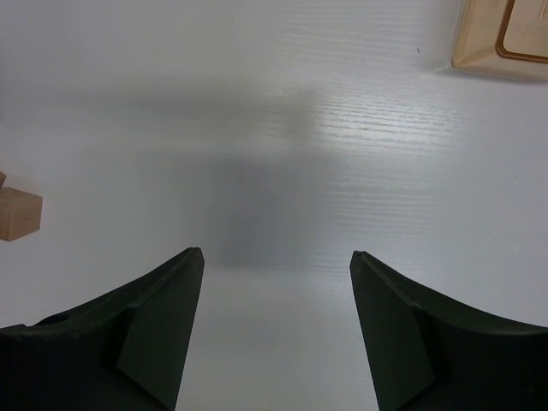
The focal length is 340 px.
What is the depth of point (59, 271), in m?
0.287
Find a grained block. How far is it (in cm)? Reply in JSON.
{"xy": [20, 205], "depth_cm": 25.2}
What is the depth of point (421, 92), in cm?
23.6
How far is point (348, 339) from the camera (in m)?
0.288
